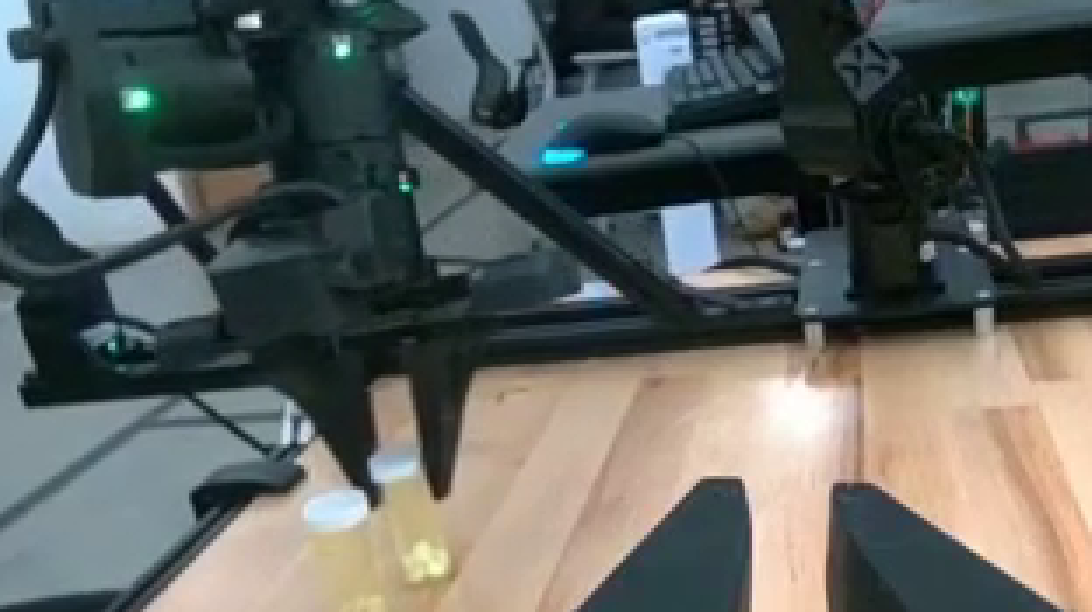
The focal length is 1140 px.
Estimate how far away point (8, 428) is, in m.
3.143
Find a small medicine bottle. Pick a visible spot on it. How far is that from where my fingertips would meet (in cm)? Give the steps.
Where the fingertips would meet: pixel (803, 521), depth ≈ 10.9 cm
Small medicine bottle: pixel (407, 501), depth ≈ 50.5 cm
Forward = object depth - fingertip depth = 50.5 - 10.9 = 39.6 cm
Right of the fingertips ≈ -13.7 cm
Down from the fingertips ≈ 5.9 cm
Total distance = √(forward² + right² + down²) = √(39.6² + (-13.7)² + 5.9²) = 42.3 cm
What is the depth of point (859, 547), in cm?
9.1
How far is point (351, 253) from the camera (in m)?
0.445
